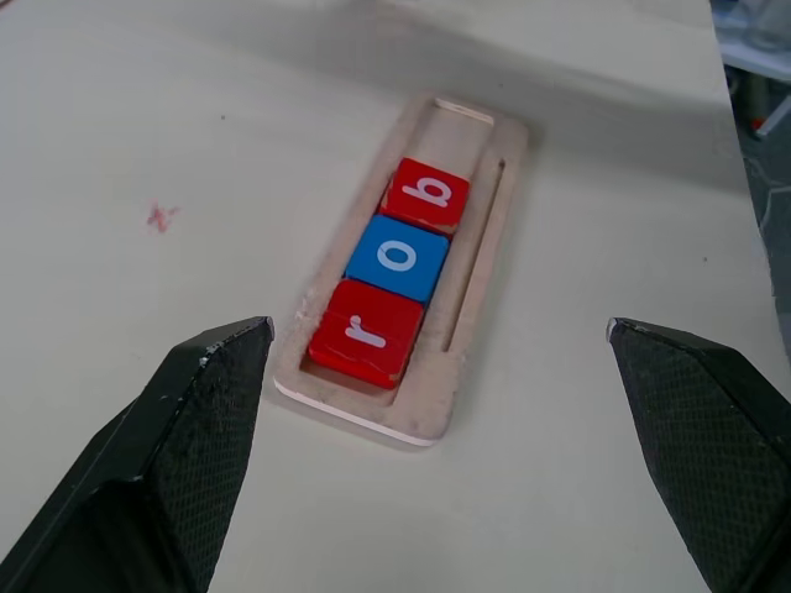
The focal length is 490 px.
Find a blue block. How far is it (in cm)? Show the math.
Location: (399, 258)
Opposite edges: (359, 244), (439, 272)
Size in the image = √((439 - 359)² + (272 - 244)²) = 85 px
Actual size ≈ 3.2 cm
Distance = focal length · actual size / size in the image = 490 · 3.2 / 85 = 18.4 cm
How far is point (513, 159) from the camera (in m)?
0.225
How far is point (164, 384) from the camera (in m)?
0.068
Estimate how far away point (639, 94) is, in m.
0.274
